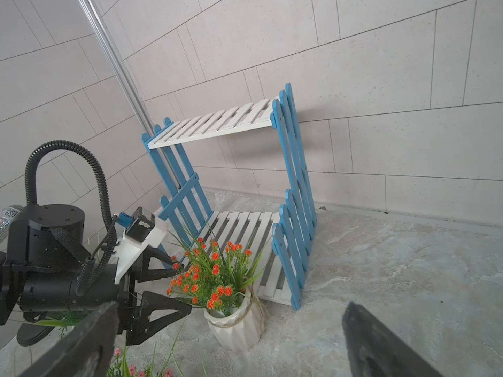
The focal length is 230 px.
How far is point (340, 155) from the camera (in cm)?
51.3
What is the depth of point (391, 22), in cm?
35.5
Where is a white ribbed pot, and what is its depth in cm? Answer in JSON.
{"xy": [236, 337], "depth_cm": 36.0}
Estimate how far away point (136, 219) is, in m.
0.32
